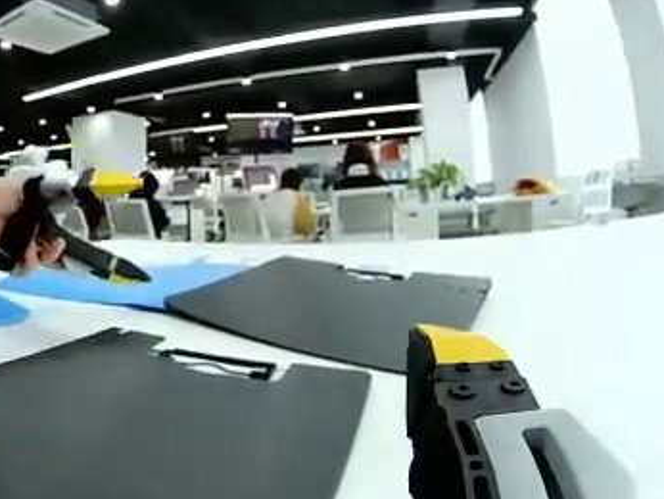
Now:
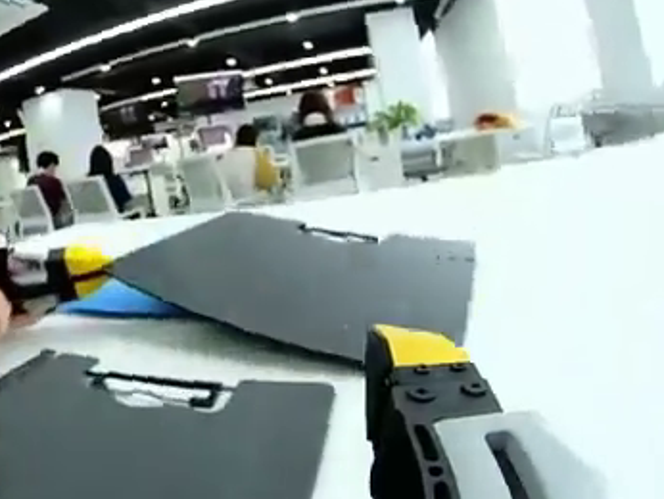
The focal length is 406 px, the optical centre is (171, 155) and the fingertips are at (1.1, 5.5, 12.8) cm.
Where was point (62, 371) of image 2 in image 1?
[129, 345]
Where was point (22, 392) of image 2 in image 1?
[84, 362]
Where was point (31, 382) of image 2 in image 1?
[97, 353]
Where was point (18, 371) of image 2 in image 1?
[83, 342]
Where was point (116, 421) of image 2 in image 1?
[176, 390]
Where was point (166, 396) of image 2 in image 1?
[228, 369]
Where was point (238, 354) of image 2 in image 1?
[285, 349]
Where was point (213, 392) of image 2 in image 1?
[269, 370]
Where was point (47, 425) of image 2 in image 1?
[103, 392]
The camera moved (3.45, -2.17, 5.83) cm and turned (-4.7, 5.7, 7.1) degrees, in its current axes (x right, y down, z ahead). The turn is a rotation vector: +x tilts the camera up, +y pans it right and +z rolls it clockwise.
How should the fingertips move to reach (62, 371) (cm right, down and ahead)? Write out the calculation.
Match in image 1: (129, 345)
Lens distortion: too large to triangulate
Depth by eye ≈ 27.2 cm
Right of the camera ≈ -8.4 cm
Down from the camera ≈ 16.6 cm
Offset = (right, down, depth) − fingertips = (-8.4, 16.6, 27.2) − (1.1, 5.5, 12.8) = (-9.5, 11.1, 14.4) cm
Would the fingertips close on that exact spot? no
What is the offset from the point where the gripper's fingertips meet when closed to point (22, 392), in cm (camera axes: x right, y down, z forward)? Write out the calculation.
Match in image 1: (84, 362)
Lens distortion: too large to triangulate
Depth by eye ≈ 24.0 cm
Right of the camera ≈ -10.7 cm
Down from the camera ≈ 17.0 cm
Offset = (right, down, depth) − fingertips = (-10.7, 17.0, 24.0) − (1.1, 5.5, 12.8) = (-11.8, 11.5, 11.2) cm
Would the fingertips close on that exact spot? no
